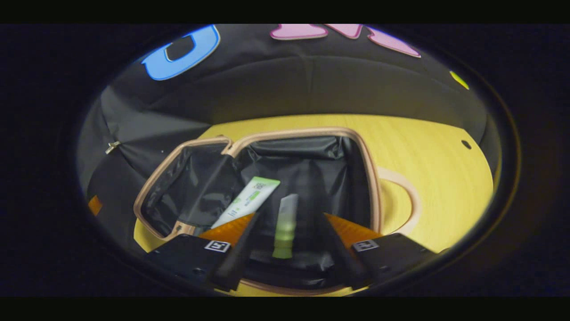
how far away is the point at 221,213 from the camera in this shot
19.4 centimeters
Find which of the point at 318,190 and the point at 296,162 lies farther from the camera.
the point at 296,162
Is the point at 400,107 less than 12 centimeters away from where the picture was taken?
no
How far does the camera sit from the point at 254,129?
41.4 centimeters
Depth estimate for the point at 269,164, please.
26.7 centimeters
